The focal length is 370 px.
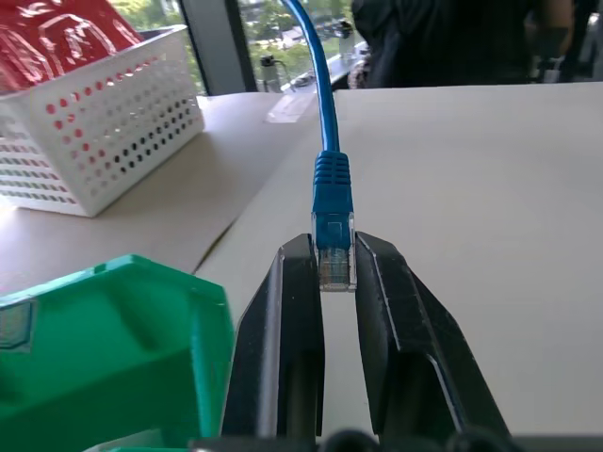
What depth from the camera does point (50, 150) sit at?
34.9cm

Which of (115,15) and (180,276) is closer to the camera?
(180,276)

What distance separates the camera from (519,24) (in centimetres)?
87.7

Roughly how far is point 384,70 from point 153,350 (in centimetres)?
89.8

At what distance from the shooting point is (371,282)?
0.247 ft

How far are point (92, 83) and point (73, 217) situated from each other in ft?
0.500

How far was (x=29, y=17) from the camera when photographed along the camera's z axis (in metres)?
0.401

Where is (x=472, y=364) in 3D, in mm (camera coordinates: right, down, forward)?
(28, 23, 61)

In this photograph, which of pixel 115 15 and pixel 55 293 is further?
pixel 115 15

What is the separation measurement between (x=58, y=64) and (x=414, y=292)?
47.3 centimetres

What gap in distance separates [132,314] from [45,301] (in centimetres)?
4.1

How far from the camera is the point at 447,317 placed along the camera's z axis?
0.067 m

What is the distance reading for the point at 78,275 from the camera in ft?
0.616

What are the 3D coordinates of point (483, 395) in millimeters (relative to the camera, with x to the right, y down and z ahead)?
(28, 26, 58)

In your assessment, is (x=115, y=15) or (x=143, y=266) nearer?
(x=143, y=266)

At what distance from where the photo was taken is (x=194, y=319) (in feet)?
0.646

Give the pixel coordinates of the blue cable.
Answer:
[331,179]

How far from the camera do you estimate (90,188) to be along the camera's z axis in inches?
15.01
